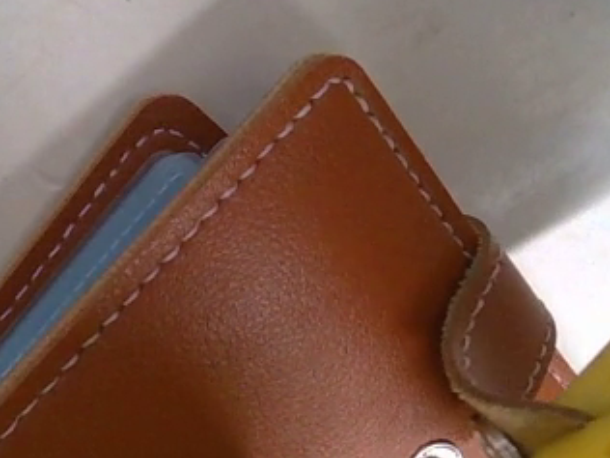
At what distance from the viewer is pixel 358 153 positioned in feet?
0.291

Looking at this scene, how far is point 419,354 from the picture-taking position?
0.318ft

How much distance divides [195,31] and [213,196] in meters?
0.024

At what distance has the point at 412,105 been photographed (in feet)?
0.364

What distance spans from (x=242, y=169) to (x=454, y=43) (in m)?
0.046

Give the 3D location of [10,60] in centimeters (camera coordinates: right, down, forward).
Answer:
(-3.3, -1.9, 8.2)

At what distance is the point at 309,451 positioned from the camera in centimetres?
9.3

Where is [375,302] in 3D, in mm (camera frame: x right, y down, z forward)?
(8, 9, 93)

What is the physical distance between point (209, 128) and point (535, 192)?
0.059 meters

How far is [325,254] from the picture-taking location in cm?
8.9

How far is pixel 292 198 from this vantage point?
8.5 cm

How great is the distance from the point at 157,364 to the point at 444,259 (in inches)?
1.51

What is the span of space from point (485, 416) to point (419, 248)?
0.023m

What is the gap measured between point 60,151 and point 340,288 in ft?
0.121

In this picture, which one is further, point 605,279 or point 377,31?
point 605,279

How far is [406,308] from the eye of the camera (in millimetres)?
95

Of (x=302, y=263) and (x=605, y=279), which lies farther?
(x=605, y=279)

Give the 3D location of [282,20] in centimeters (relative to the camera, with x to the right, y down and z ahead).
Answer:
(-0.3, -2.7, 9.8)

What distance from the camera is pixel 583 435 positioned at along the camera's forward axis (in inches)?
3.33

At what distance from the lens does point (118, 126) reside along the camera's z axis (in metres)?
0.090
